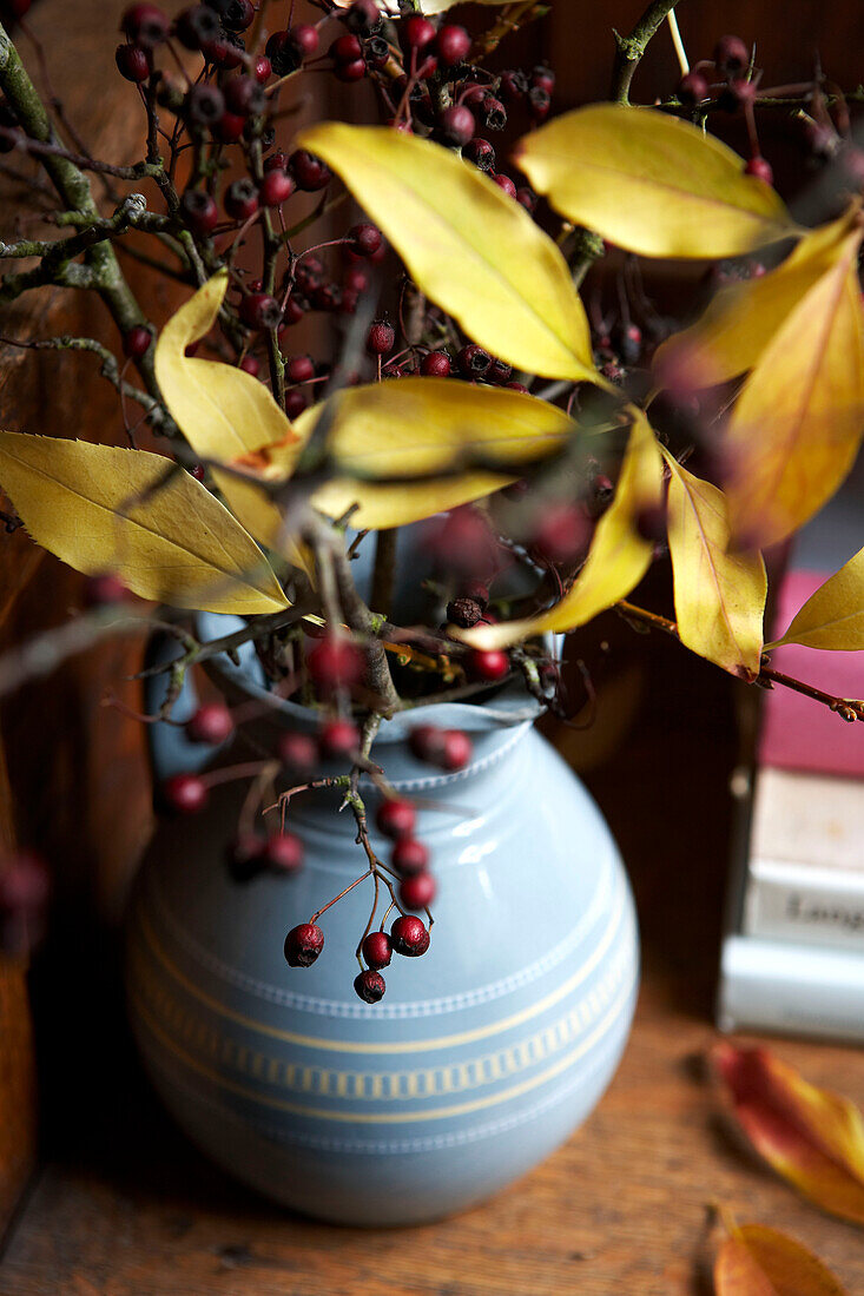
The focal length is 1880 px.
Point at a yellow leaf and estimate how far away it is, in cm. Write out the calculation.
Position in the image: (421, 445)
Edge pixels: (249, 488), (574, 425)
Apparent size = √((574 - 249)² + (488 - 425)²) = 331 px
True size ≈ 8.2 cm
Depth = focal length · true size / apparent size = 1880 · 8.2 / 331 = 46.6 cm
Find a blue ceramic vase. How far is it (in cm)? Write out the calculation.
Position in the image: (439, 1012)
Edge pixels: (164, 1101), (615, 857)
Apparent size = √((615 - 164)² + (1101 - 857)²) = 513 px
True size ≈ 17.7 cm
Depth = focal length · true size / apparent size = 1880 · 17.7 / 513 = 64.9 cm
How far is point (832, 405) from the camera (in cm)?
41.0
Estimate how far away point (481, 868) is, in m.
0.641
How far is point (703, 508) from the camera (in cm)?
49.8
